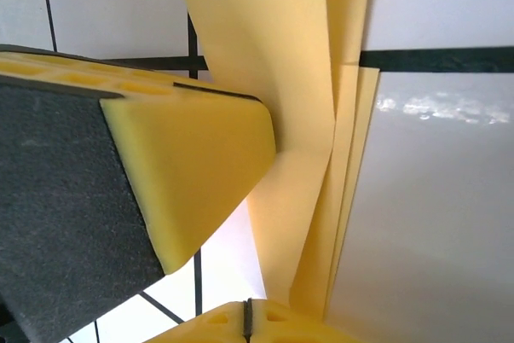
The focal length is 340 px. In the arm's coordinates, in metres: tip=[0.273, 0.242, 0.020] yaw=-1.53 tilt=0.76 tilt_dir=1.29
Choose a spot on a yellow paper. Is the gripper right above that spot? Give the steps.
Yellow paper: pixel (264, 38)
Going straight down, the gripper lands at: (270, 305)
Gap right in the image ~ 0.003 m
Gap up in the image ~ 0.072 m
Image right, in the arm's axes = (cos(yaw), sin(yaw)) = (cos(-1.53), sin(-1.53)) = (0.041, -0.999)
Image up, in the arm's axes = (-sin(yaw), cos(yaw)) = (0.999, 0.041)
Move = gap right * image right + gap up * image up = 0.003 * (0.041, -0.999) + 0.072 * (0.999, 0.041) = (0.072, 0.000) m
Goal = tip + move = (0.273, 0.242) + (0.072, 0.000) = (0.345, 0.242) m
Distance to move = sqrt(0.072**2 + 0.000**2) = 0.072 m
Lined up (within 0.02 m)? 0.072 >= 0.02, so no
